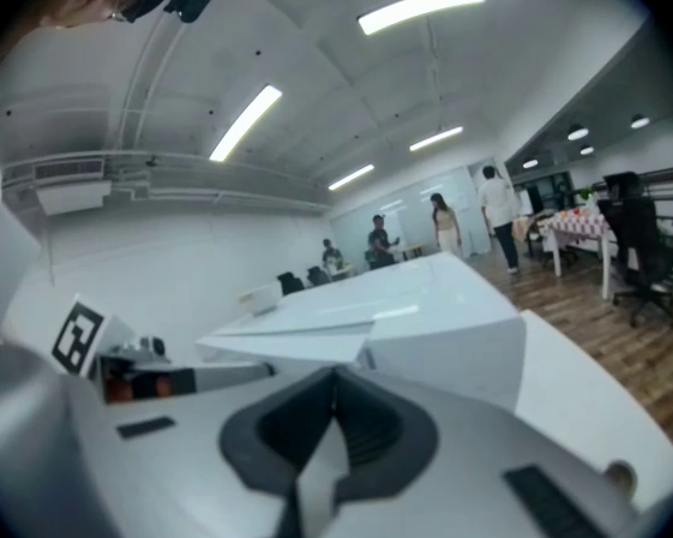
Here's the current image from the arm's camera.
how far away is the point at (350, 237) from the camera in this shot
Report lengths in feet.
18.2

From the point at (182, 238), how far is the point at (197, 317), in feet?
4.4

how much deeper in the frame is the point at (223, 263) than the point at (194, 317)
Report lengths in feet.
2.1

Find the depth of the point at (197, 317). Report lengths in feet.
7.6

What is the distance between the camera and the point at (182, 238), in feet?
8.0

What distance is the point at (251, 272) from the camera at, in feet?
11.0

